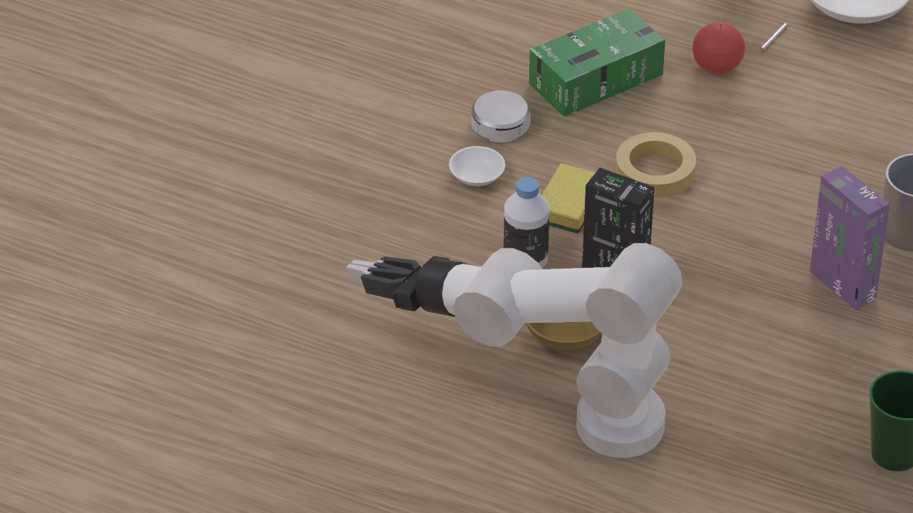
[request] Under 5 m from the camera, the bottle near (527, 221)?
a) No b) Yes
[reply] b)
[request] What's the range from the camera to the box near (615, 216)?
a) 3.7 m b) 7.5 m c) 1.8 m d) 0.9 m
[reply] a)
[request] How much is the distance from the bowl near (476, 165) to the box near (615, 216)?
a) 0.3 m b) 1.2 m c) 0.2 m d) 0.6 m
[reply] a)
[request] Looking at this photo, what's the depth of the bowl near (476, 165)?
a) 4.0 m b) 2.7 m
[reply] a)
